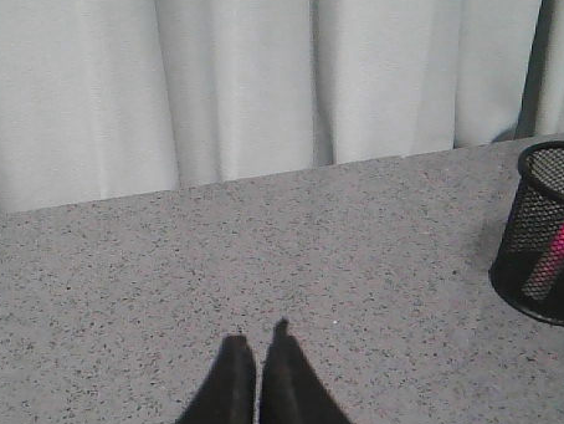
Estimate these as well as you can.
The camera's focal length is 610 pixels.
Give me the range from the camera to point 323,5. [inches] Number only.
21.0

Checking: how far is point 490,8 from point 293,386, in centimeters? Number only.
58.0

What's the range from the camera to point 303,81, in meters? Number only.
0.554

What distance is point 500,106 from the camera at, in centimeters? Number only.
66.6

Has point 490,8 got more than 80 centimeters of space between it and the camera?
no

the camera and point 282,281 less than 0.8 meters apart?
yes

